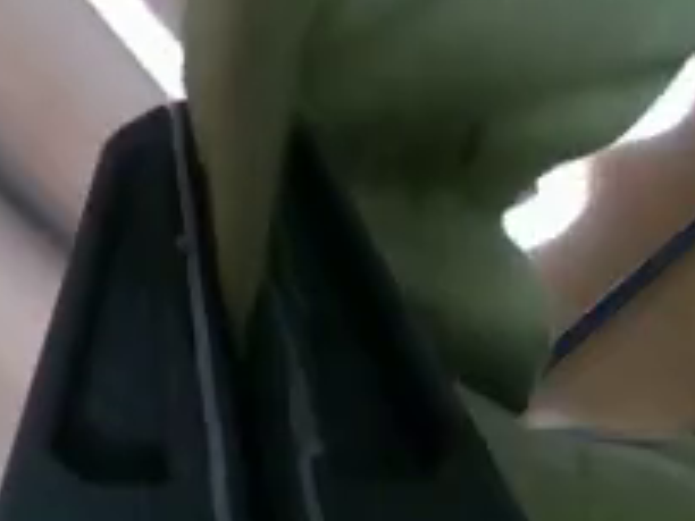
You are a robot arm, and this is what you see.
Does the spot at pixel (679,274) sit beyond the 100 inches mark from the camera? Reply YES or NO.
=> NO
How far are the spot at pixel (686,253) and the spot at pixel (117,45) from each other?
=> 25.5 inches
From where this photo was taken, how far away is the spot at pixel (117,45)?
=> 34.0 inches
Say which is more distant from the camera: the spot at pixel (686,253) or the spot at pixel (8,328).
=> The spot at pixel (686,253)
If you stretched a string from the spot at pixel (8,328) straight to the spot at pixel (679,274), how long would it be?
=> 26.7 inches
